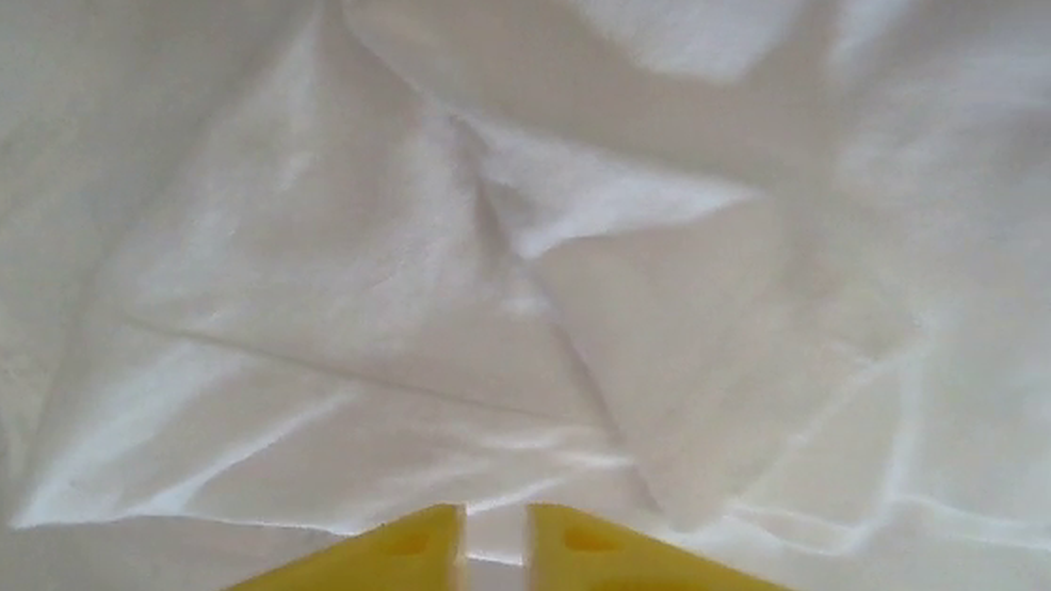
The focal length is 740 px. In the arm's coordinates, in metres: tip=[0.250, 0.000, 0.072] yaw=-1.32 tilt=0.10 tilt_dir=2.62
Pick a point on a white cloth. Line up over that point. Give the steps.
White cloth: pixel (366, 168)
Where the gripper would land: (514, 300)
Offset right in the image ≈ -0.026 m
Offset up in the image ≈ 0.027 m
Image right, in the arm's axes = (cos(yaw), sin(yaw)) = (cos(-1.32), sin(-1.32)) = (0.248, -0.969)
Image up, in the arm's axes = (-sin(yaw), cos(yaw)) = (0.969, 0.248)
Move = offset right * image right + offset up * image up = -0.026 * (0.248, -0.969) + 0.027 * (0.969, 0.248) = (0.020, 0.032) m
New position = tip + move = (0.250, 0.000) + (0.020, 0.032) = (0.270, 0.032) m
Distance to move = sqrt(0.020^2 + 0.032^2) = 0.038 m
Lined up to begin with (within 0.02 m)? 0.038 >= 0.02, so no
